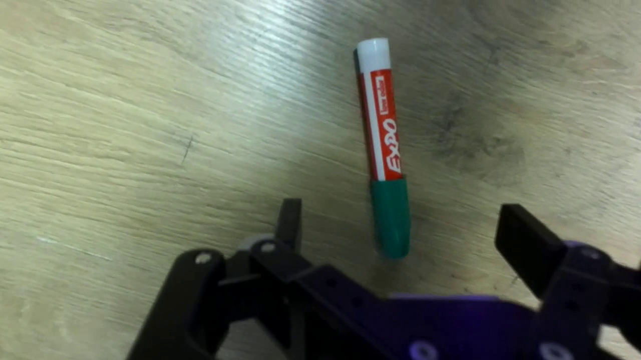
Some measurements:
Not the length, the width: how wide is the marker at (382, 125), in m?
Around 0.02 meters.
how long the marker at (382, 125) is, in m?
Around 0.13 meters.
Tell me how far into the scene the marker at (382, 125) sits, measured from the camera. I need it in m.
Around 0.21 meters.
